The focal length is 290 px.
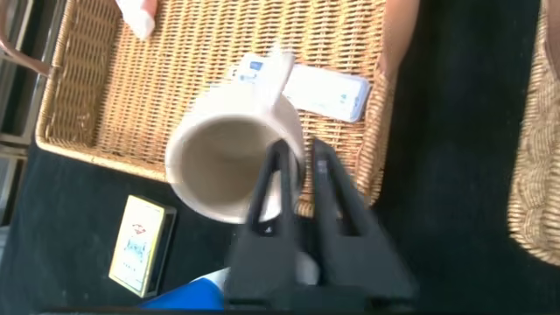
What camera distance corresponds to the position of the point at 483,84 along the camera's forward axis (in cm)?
20.3

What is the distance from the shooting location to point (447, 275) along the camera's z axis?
7.59 inches

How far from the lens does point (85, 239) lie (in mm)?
396

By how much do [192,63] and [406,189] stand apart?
266mm

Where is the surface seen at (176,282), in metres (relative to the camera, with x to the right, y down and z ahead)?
(-0.111, 0.132, 0.308)

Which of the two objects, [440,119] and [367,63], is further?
[367,63]

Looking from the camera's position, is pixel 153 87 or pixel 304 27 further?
pixel 153 87

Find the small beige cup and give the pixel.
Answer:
[220,166]

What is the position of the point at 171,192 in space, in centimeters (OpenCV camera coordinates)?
(-12.5, 3.7, 33.0)

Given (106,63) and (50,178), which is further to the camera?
(50,178)

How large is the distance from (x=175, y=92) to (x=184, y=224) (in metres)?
0.15

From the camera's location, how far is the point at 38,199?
0.46 metres

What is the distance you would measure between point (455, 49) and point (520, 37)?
0.127ft

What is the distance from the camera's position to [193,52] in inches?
13.06

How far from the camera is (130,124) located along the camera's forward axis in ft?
1.16

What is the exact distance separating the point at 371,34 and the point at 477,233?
172 mm

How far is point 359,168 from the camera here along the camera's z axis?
210 millimetres

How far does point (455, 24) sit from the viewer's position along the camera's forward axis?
0.710 feet
